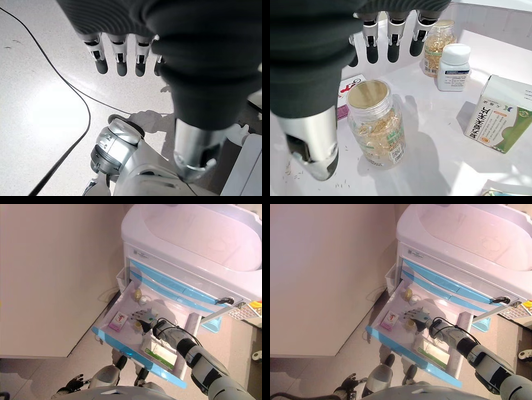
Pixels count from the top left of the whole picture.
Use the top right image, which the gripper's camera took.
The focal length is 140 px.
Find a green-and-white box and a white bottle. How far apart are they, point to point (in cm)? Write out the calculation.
Green-and-white box: pixel (503, 114), depth ≈ 13.6 cm
White bottle: pixel (455, 67), depth ≈ 21.7 cm
Offset in the image plane ≈ 6.0 cm
Depth offset = 21.7 − 13.6 = 8.1 cm
Distance = √(offset in the image plane² + depth offset²) = √(6.0² + 8.1²) = 10.1 cm
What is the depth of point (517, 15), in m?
0.181
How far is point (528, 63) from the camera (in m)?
0.192
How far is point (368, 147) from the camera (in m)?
0.137
